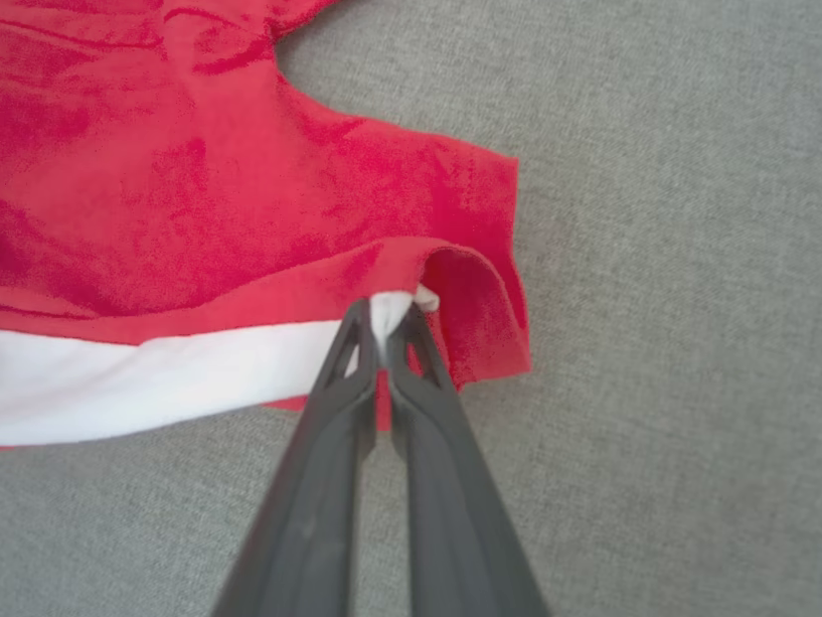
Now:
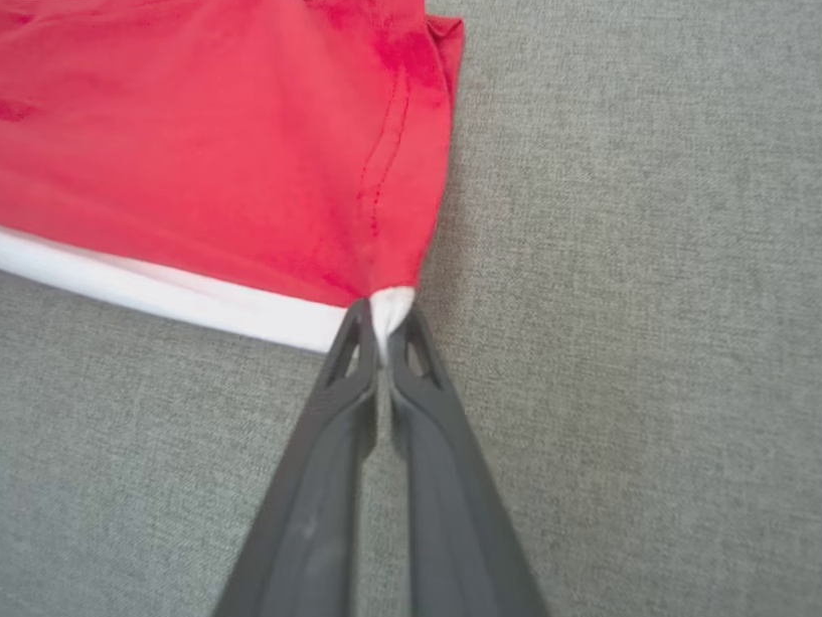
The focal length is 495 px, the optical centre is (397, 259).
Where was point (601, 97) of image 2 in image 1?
[556, 533]
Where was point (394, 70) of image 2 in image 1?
hidden
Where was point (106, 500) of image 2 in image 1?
out of view
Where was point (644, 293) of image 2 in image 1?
out of view
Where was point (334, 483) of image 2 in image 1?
on the gripper
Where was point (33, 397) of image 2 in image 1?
out of view
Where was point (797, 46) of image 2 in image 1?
[787, 513]
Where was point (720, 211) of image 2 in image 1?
out of view
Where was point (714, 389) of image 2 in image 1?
out of view
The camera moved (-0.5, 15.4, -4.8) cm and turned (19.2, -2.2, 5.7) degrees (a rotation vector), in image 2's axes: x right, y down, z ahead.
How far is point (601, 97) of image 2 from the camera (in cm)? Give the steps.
Match in image 1: (556, 533)
Lens distortion: small
Corrected for the turn = (556, 533) rotated by (-19.2, 2.2, -5.7) degrees = (675, 793)
Disparity in y = 793 - 97 = 696 px
Pixels from centre = 793 - 259 = 534 px
Depth = (focal length * move down - pixels from centre * move ahead) / disparity = (495 * 15.4 - 534 * (-4.8)) / 696 = (7623 - (-2563.2)) / 696 = 10186.2 / 696 = 14.6 cm
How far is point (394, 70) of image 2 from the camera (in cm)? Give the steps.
Match in image 1: hidden, so can't triangulate
Depth: about 16.4 cm
